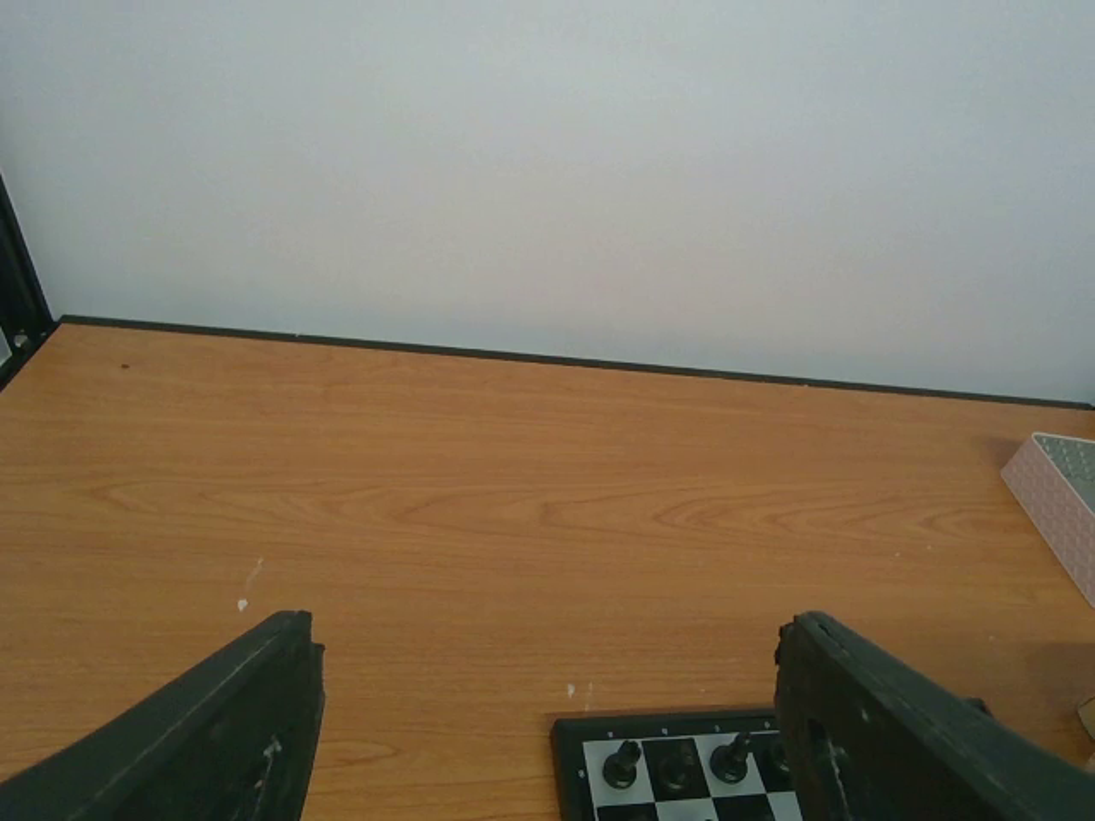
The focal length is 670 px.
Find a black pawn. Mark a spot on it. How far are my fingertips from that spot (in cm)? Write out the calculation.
Where the fingertips would meet: pixel (551, 657), depth ≈ 9.5 cm
Black pawn: pixel (618, 770), depth ≈ 34.8 cm
Ahead = object depth - fingertip depth = 34.8 - 9.5 = 25.3 cm
Right of the fingertips ≈ 3.9 cm
Down from the fingertips ≈ 15.3 cm
Total distance = √(ahead² + right² + down²) = √(25.3² + 3.9² + 15.3²) = 29.8 cm
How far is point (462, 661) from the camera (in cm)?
40.3
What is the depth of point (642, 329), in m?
0.699
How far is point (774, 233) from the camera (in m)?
0.640
